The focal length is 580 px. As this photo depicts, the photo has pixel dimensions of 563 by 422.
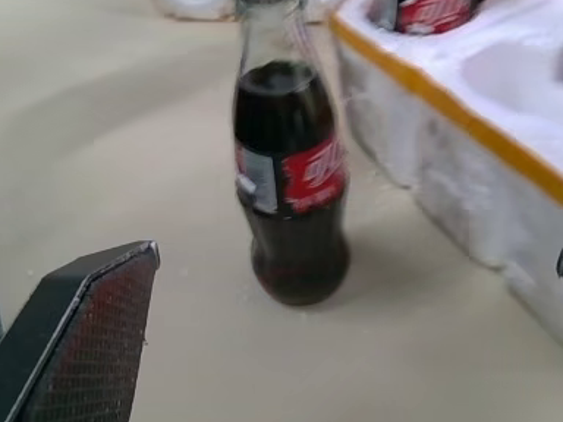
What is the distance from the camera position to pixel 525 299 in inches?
11.78

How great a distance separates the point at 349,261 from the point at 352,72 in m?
0.114

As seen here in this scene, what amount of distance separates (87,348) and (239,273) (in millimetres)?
285

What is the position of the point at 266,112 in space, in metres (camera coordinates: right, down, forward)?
(-0.007, -0.042, 0.250)

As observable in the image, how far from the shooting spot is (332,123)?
0.877 ft

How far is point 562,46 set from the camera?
0.304 metres

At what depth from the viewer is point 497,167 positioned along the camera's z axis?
10.51 inches

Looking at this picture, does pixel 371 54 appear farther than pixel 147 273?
Yes

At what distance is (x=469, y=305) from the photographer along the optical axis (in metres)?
0.320

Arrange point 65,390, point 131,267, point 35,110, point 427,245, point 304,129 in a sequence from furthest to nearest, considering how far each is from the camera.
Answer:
1. point 35,110
2. point 427,245
3. point 304,129
4. point 131,267
5. point 65,390

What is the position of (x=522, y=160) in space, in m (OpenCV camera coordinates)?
(0.102, -0.021, 0.245)

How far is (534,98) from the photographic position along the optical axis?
0.990 ft

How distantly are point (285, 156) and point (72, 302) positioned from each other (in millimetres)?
193

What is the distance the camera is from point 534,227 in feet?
0.856

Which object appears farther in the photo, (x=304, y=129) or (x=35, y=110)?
(x=35, y=110)

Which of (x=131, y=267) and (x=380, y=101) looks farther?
(x=380, y=101)

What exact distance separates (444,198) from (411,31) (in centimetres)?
9.5

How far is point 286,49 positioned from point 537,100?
14.4 centimetres

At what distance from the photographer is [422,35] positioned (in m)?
0.322

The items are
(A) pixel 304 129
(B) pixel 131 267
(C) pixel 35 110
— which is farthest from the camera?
(C) pixel 35 110

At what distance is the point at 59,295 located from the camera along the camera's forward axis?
7.3cm

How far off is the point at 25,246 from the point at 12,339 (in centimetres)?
35.7

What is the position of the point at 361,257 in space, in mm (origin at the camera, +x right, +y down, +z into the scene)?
(49, 28, 352)
